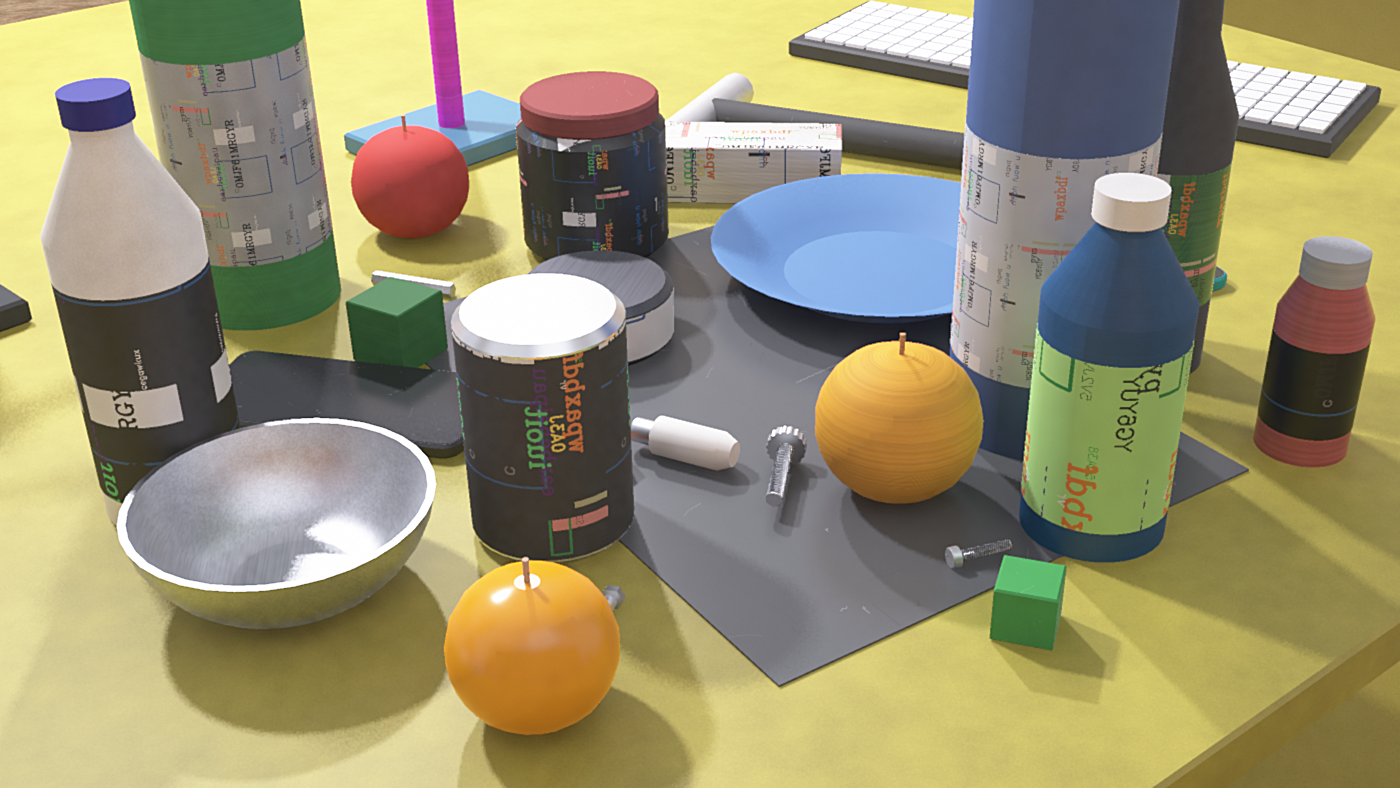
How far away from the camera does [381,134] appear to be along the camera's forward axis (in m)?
1.00

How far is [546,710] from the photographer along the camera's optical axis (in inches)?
23.18

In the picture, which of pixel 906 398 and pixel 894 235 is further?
pixel 894 235

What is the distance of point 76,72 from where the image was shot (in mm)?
1317

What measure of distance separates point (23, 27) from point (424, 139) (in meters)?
0.64

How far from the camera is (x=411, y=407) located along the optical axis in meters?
0.82

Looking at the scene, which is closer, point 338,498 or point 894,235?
point 338,498

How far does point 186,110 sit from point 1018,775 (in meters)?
0.55

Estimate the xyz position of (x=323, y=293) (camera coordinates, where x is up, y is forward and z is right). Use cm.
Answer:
(5.8, 92.9, -21.7)

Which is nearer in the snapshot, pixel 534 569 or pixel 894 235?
pixel 534 569

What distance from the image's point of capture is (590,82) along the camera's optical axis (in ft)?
3.19

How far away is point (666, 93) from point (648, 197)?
1.021 ft

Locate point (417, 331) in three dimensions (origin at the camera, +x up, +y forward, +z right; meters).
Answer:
(0.033, 0.860, -0.150)

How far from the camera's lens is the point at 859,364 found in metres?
0.73

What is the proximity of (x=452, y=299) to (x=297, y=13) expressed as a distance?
0.600 feet

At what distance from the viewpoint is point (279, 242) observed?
2.933 feet

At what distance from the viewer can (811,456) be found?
2.576 ft
